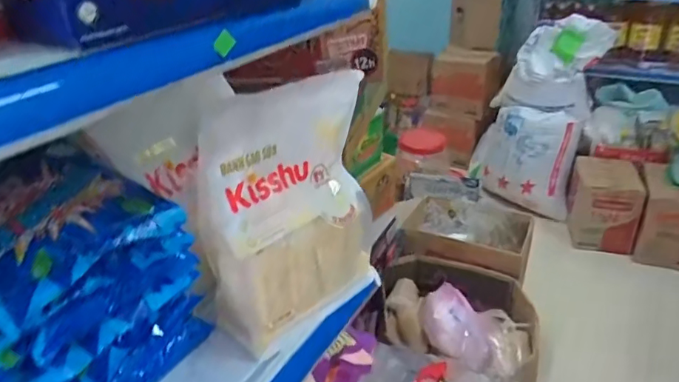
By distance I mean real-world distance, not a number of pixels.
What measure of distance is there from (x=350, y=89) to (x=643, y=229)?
2091 millimetres

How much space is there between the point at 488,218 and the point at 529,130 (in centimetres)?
119.8

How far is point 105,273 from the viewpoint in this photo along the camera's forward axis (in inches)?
17.58

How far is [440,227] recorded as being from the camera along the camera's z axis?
1.696 m

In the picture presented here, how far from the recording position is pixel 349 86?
1.900 ft

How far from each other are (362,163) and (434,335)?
0.433 metres

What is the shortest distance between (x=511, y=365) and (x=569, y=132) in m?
1.815

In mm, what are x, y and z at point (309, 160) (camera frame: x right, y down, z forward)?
(-34, -35, 600)

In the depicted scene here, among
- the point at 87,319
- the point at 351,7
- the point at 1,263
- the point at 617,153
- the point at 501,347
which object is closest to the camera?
the point at 1,263

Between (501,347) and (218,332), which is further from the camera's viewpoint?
(501,347)

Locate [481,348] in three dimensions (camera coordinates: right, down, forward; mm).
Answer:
(313, 345, 1163)

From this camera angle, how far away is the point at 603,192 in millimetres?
2186

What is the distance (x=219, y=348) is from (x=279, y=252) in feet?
0.418

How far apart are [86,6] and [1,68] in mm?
55

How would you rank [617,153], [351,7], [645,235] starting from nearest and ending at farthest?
1. [351,7]
2. [645,235]
3. [617,153]

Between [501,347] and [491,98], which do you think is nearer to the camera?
[501,347]

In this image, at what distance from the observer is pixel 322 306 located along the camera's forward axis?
620 millimetres

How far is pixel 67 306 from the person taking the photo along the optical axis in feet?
1.423

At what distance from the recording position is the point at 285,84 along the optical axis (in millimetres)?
511

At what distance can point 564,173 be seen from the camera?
2.580 m

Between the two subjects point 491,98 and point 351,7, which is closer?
point 351,7

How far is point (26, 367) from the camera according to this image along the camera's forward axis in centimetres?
40.0

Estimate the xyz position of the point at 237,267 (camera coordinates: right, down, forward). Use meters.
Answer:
(-0.105, 0.079, 0.544)
